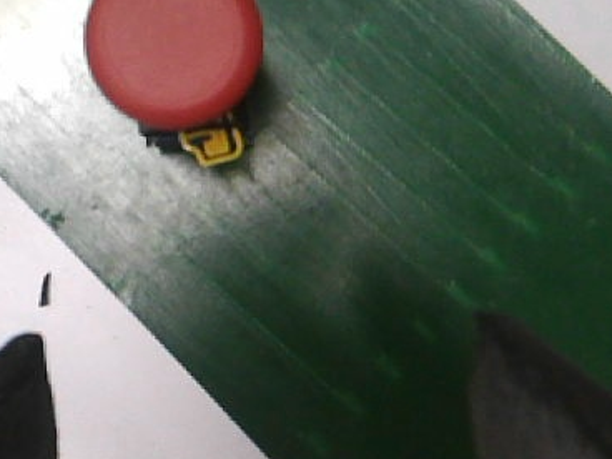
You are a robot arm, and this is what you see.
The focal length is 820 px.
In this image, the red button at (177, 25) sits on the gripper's left.
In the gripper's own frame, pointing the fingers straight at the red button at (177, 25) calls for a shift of 2 centimetres left and 4 centimetres up.
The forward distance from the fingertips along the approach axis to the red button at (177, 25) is 6 centimetres.
